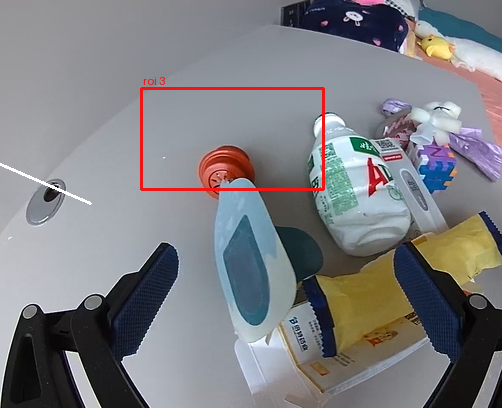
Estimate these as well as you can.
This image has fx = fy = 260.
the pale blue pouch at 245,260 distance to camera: 0.146 m
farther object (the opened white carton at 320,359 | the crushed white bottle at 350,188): The crushed white bottle
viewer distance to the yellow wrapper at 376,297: 0.122 m
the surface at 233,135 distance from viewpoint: 0.274 m
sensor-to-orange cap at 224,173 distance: 0.195 m
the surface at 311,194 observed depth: 0.222 m
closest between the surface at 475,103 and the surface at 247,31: The surface at 475,103
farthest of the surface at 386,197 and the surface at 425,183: The surface at 425,183
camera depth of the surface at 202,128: 0.285 m
